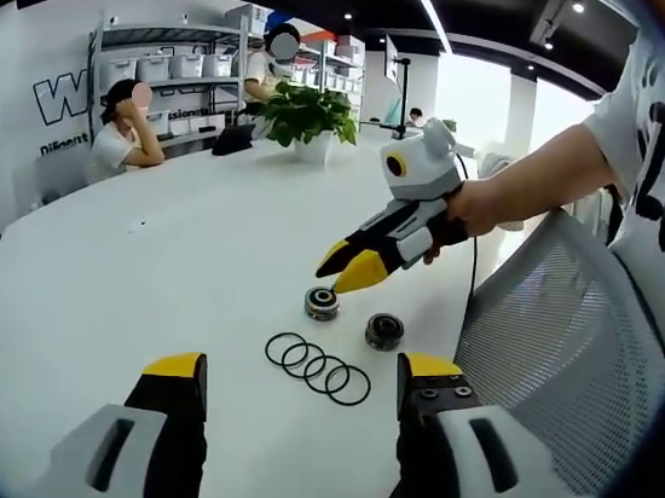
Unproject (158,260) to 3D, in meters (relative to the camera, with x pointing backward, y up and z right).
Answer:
(-0.345, -0.021, -0.278)

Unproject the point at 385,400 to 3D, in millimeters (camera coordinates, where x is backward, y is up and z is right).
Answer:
(-209, -144, 52)

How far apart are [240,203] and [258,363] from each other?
0.41 m

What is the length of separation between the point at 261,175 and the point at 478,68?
5.50m

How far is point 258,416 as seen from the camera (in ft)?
0.60

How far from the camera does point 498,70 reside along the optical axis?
338.1 cm

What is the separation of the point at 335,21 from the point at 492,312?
502.8cm

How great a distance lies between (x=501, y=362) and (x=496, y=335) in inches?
1.81

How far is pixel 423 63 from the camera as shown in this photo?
13.558 ft

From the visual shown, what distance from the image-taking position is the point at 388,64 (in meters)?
1.60

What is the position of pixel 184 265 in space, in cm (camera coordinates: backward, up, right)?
(-34.4, -2.7, -22.5)

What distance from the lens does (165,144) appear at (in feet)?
5.50

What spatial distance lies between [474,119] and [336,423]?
220.91 inches

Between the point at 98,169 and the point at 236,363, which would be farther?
the point at 98,169

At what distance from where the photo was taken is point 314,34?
3222 mm

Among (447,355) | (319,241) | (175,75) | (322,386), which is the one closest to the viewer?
(322,386)

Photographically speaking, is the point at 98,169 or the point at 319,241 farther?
the point at 98,169

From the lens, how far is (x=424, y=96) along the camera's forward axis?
4433 millimetres

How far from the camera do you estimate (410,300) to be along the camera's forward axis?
13.09 inches

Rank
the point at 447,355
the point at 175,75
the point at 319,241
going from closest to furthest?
the point at 447,355, the point at 319,241, the point at 175,75

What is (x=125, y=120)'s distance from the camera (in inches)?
30.58

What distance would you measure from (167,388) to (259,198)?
0.55 m

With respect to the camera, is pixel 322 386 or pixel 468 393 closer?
pixel 468 393
